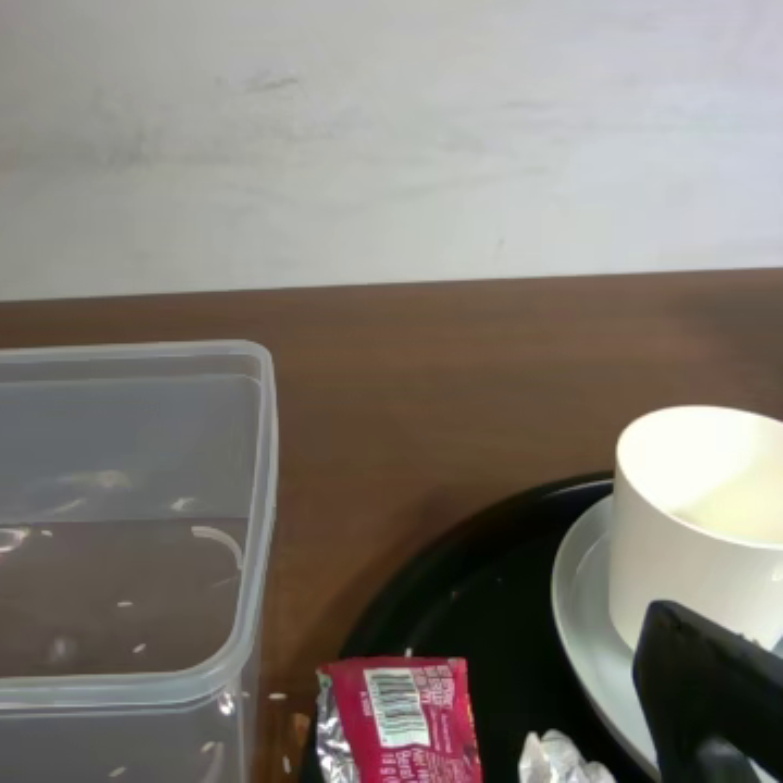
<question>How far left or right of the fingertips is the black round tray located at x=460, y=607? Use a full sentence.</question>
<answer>Laterally, the black round tray located at x=460, y=607 lies away from the gripper tips by 7.1 centimetres right.</answer>
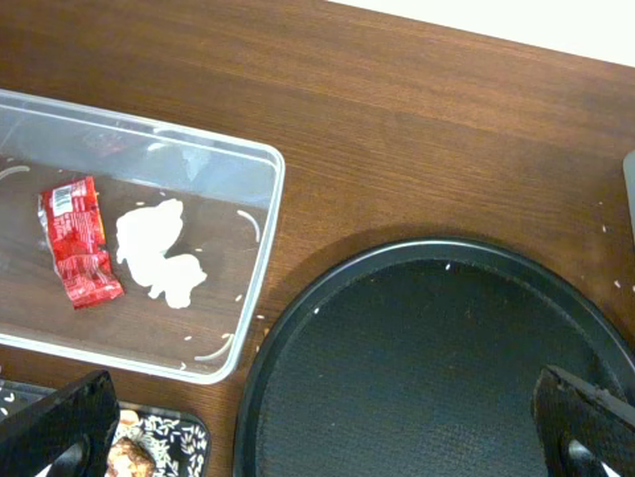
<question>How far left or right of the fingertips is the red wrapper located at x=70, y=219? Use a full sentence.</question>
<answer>Laterally, the red wrapper located at x=70, y=219 lies away from the gripper tips by 23.7 centimetres left.</answer>
